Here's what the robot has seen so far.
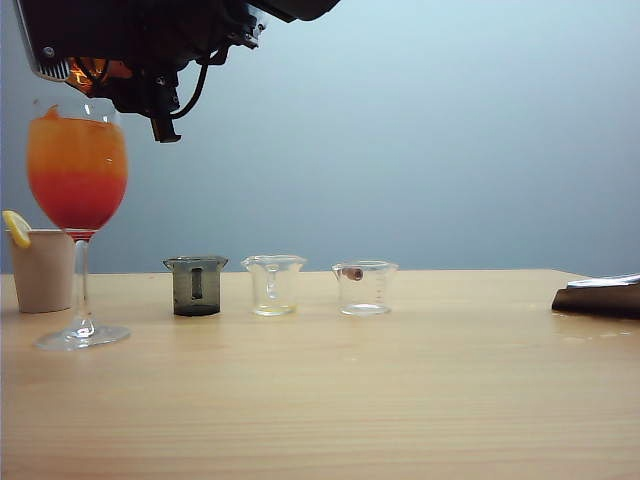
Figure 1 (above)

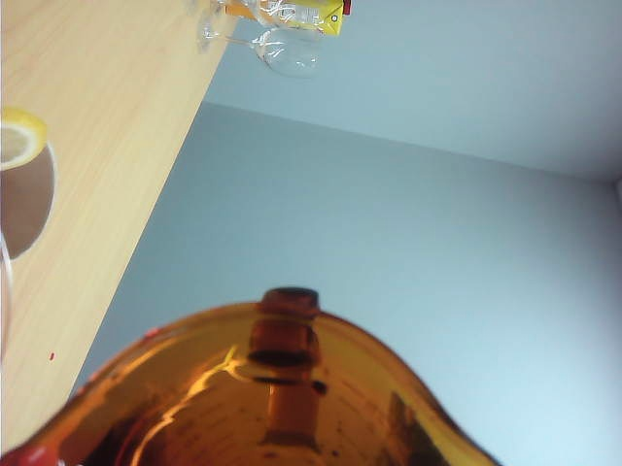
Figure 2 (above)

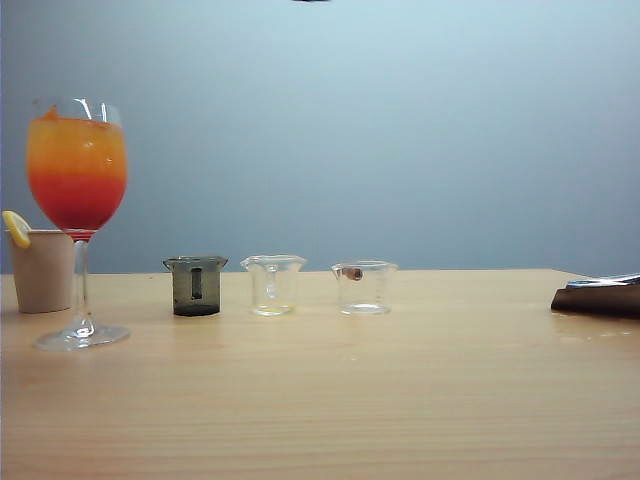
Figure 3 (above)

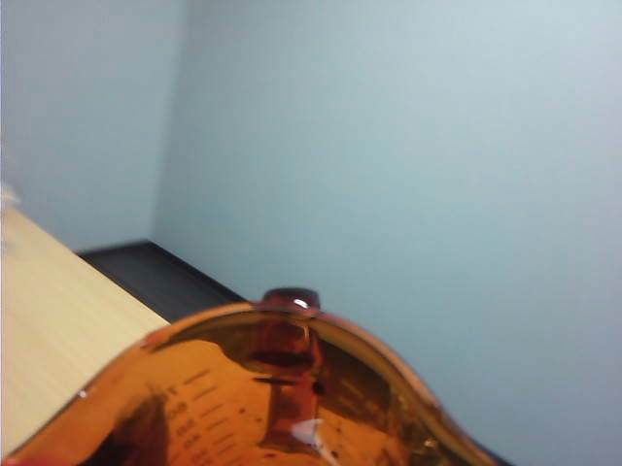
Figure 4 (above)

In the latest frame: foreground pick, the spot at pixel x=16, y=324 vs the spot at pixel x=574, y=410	The spot at pixel x=16, y=324
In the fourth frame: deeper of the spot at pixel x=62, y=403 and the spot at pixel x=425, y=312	The spot at pixel x=425, y=312
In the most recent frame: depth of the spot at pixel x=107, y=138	7 feet
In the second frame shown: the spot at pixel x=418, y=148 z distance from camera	8 feet
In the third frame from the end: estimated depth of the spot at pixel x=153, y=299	6 feet
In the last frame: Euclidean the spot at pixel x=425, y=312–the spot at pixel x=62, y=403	4 feet
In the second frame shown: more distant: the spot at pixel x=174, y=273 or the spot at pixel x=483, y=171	The spot at pixel x=483, y=171
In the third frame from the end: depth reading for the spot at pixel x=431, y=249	7 feet
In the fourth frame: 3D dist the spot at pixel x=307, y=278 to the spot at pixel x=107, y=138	4 feet
